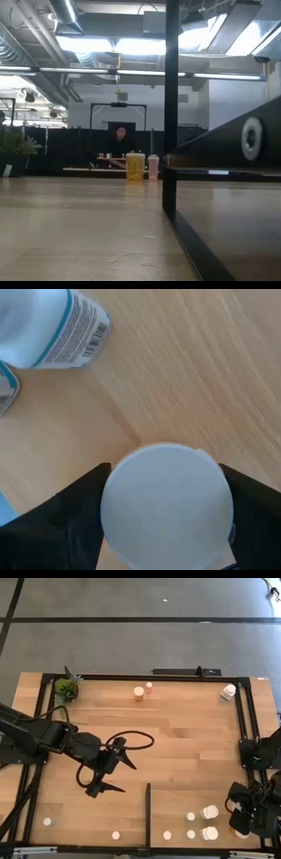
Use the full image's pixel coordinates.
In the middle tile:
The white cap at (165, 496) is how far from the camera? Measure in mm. Maybe 85 mm.
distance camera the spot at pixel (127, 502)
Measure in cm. Estimated at 8.6 cm.
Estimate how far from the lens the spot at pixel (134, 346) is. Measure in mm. It's about 143 mm away.
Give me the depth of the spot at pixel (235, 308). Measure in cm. That's 13.0 cm.
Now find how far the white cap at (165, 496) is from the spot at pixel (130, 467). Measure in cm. It comes to 1.5 cm.
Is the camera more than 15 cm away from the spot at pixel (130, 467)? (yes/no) No.
